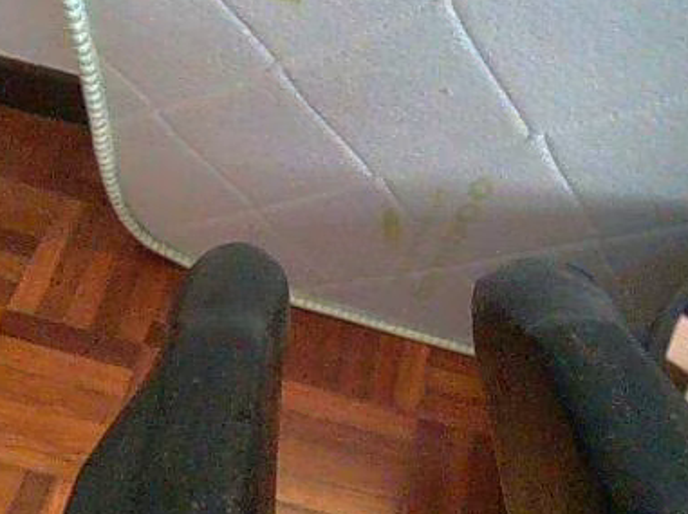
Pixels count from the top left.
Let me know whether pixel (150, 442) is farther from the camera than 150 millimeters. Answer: no
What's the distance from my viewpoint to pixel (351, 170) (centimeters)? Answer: The depth is 47.3 centimeters.
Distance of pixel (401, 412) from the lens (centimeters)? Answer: The camera is 63.3 centimeters from pixel (401, 412).
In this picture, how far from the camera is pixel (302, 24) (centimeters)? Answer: It's about 37.8 centimeters away.
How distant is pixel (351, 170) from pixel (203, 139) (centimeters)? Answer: The distance is about 9.9 centimeters.
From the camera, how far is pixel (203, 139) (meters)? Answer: That's 0.478 meters.
